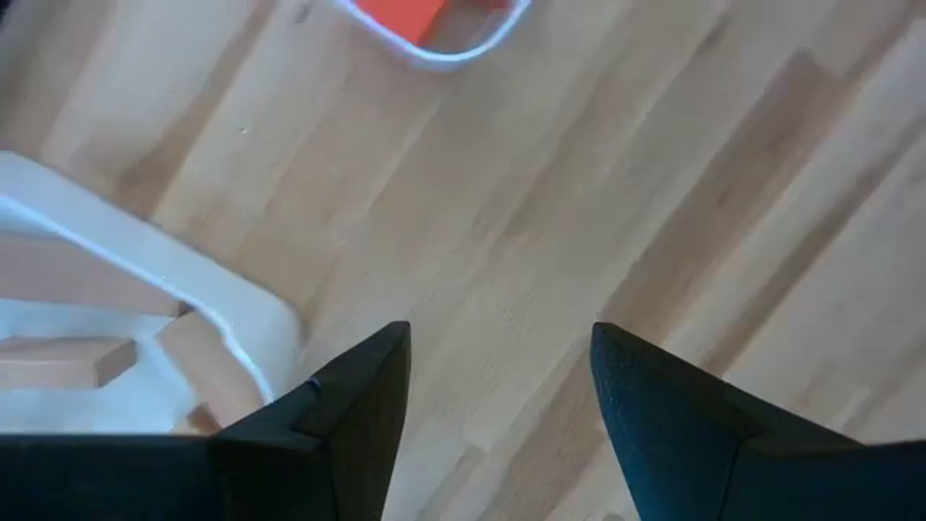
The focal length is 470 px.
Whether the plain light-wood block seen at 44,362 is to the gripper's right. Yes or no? no
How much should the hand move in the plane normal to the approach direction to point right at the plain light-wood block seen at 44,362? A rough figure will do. Left by 0.21 m; down by 0.06 m.
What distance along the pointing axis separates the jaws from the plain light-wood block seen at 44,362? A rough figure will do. Approximately 0.09 m.
